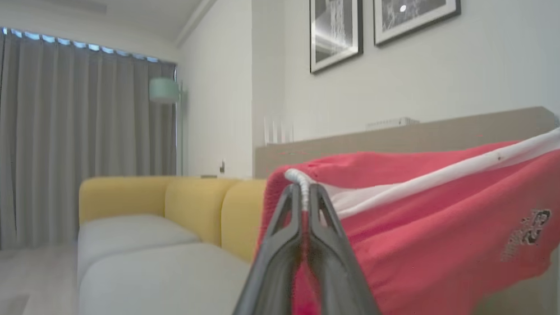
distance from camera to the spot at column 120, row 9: 9.5 feet
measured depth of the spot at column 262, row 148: 5.9 feet
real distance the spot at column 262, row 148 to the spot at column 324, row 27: 2.8 feet
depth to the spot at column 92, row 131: 10.0 feet
